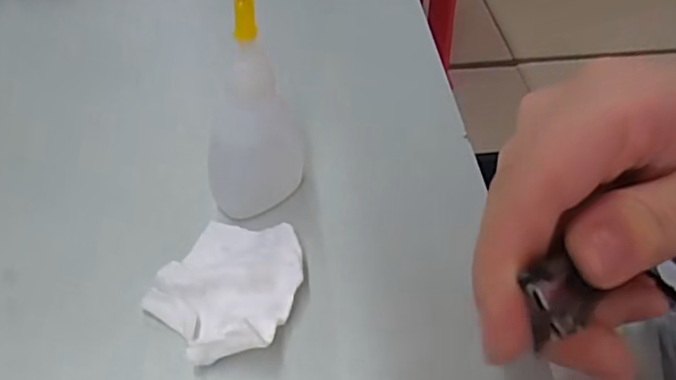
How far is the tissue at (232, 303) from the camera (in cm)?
19.9
